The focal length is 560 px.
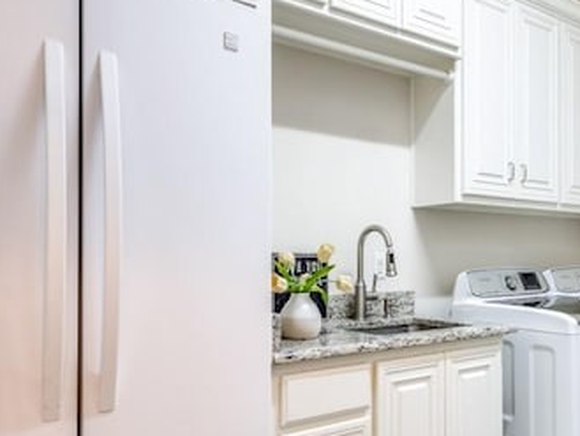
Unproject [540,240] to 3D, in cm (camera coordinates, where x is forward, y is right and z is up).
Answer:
(301, 142, -13)

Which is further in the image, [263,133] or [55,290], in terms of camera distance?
[263,133]

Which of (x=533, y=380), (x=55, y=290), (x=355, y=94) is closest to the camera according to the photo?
(x=55, y=290)

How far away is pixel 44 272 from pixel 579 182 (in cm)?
253

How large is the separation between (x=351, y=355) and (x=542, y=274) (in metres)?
1.57

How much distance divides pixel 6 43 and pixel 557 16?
8.17 ft

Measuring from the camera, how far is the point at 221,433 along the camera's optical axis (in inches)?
49.2

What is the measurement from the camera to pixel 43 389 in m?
1.06

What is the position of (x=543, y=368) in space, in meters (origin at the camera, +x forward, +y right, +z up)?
(1.99, 0.96, -0.57)

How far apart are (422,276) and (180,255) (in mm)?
1586

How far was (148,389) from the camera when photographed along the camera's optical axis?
1.16 meters

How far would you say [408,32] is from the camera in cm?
211

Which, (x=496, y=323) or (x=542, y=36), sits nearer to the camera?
(x=496, y=323)

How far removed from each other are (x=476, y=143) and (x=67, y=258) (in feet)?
5.81

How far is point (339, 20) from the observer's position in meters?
1.96

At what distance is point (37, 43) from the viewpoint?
1.09 metres

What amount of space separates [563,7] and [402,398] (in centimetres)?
209

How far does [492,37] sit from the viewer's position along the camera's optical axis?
239 centimetres

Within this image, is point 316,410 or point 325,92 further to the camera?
point 325,92

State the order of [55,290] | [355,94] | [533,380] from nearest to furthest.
[55,290]
[533,380]
[355,94]

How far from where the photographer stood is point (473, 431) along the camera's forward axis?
1.85 meters

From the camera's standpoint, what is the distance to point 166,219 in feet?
3.93

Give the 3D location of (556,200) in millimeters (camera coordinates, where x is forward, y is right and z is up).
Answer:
(2581, 1294, 85)
